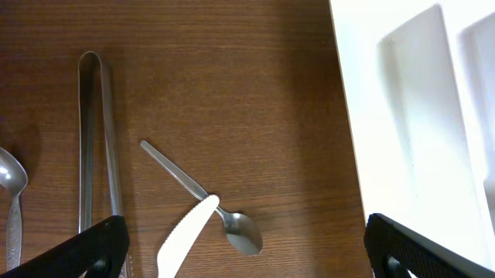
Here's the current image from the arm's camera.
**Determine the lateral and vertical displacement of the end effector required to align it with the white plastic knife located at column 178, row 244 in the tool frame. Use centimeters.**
It's 6.0 cm left and 10.5 cm down.

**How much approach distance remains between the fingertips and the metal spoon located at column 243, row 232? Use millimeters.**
85 mm along the approach axis.

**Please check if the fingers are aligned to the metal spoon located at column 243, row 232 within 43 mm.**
Nope.

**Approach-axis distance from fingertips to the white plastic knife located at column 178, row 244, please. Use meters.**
That'd be 0.084 m.

